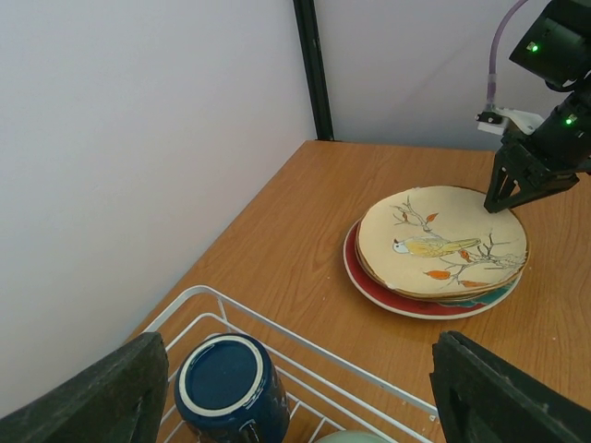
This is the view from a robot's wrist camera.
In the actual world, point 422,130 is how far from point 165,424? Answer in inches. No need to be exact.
26 in

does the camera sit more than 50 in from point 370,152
No

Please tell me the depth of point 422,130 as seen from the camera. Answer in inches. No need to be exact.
29 in

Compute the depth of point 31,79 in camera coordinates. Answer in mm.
347 mm

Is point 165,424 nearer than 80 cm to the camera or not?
Yes

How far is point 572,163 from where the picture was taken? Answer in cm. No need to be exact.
37 cm

